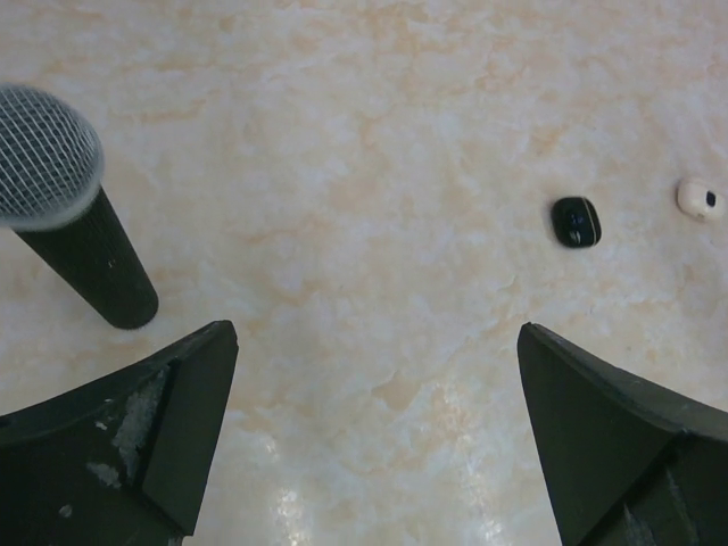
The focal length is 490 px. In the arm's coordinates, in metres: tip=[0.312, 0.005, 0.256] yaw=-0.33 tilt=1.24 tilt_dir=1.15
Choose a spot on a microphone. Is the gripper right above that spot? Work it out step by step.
Microphone: at (15, 145)
Where the gripper would land: (296, 409)
Offset right in the picture ≈ -0.121 m
Offset up in the picture ≈ 0.065 m
Picture right, in the arm's axes = (cos(yaw), sin(yaw)) = (cos(-0.33), sin(-0.33)) = (0.946, -0.324)
Picture up, in the arm's axes = (-sin(yaw), cos(yaw)) = (0.324, 0.946)
Move = offset right × picture right + offset up × picture up = -0.121 × (0.946, -0.324) + 0.065 × (0.324, 0.946) = (-0.093, 0.101) m
Target = tip + move = (0.312, 0.005) + (-0.093, 0.101) = (0.219, 0.106) m
Distance to move = √((-0.093)² + 0.101²) = 0.137 m
Lined up (within 0.02 m)? 0.137 ≥ 0.02, so no
